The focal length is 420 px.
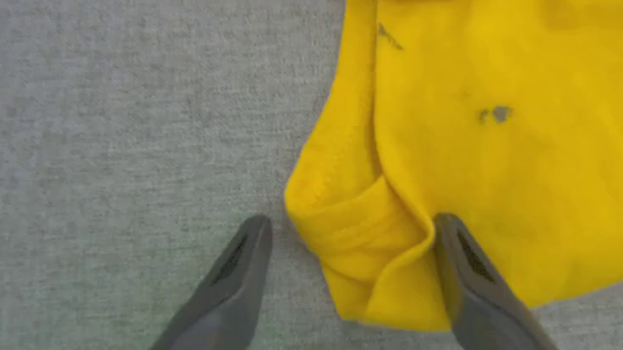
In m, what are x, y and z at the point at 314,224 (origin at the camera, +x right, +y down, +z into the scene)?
(0.001, 0.012, 0.098)

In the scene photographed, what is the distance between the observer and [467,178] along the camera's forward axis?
99 millimetres

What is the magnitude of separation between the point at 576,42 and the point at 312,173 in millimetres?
82

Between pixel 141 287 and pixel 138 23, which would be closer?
pixel 141 287

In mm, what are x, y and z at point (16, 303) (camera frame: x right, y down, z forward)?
(-71, 31, 100)

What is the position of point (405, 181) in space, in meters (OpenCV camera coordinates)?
(0.024, 0.001, 0.103)

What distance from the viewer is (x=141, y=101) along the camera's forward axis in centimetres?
11.4

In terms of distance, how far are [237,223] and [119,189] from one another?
1.24 inches

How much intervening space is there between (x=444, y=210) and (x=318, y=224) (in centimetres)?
3.1

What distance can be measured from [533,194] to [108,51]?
117 millimetres

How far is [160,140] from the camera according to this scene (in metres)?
0.111

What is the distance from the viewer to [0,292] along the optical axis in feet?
0.332

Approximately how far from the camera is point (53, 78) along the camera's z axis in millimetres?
116

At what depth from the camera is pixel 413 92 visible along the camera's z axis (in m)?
0.108

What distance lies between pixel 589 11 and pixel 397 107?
0.209 ft

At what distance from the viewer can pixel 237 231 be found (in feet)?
0.325

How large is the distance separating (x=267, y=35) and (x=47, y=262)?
8.2 cm

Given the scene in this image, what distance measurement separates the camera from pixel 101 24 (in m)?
0.121

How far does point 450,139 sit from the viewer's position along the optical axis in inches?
3.98
